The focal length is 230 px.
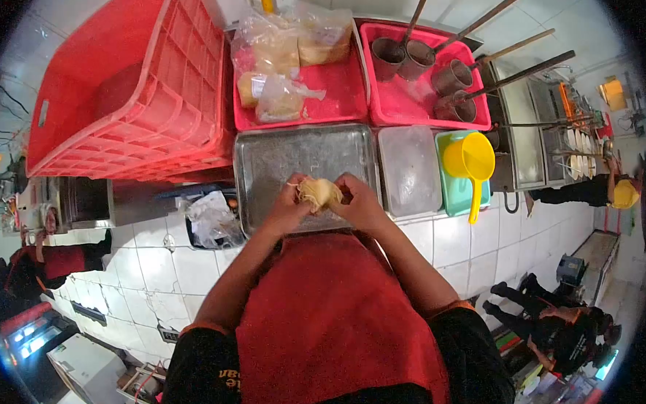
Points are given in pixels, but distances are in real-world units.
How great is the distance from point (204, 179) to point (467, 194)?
1239mm

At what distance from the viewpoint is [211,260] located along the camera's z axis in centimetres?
145.1

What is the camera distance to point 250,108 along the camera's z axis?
550 millimetres

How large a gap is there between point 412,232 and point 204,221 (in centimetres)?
131.1

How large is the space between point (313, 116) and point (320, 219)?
0.950 feet

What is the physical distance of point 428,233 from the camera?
5.017ft

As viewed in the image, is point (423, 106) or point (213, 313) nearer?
point (213, 313)

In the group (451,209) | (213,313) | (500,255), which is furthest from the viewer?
(500,255)

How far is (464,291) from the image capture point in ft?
5.433

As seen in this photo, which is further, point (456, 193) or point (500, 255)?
point (500, 255)

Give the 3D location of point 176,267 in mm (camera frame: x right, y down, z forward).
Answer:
(-1104, 498, 1397)

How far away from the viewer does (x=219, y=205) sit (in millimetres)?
985

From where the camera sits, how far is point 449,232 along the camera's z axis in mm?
1549

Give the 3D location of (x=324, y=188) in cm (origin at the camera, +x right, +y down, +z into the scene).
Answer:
(0.3, -2.6, 43.9)

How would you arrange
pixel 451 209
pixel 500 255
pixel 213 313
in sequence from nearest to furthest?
pixel 213 313 → pixel 451 209 → pixel 500 255

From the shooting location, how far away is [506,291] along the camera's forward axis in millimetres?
1725

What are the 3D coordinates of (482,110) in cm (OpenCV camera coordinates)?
(49.3, -28.0, 52.0)

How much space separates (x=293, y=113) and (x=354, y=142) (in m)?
0.188

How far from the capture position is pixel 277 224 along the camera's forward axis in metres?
0.433

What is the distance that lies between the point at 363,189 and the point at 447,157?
1.243 ft

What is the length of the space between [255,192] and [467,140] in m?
0.623

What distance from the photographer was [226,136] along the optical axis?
59.7 cm
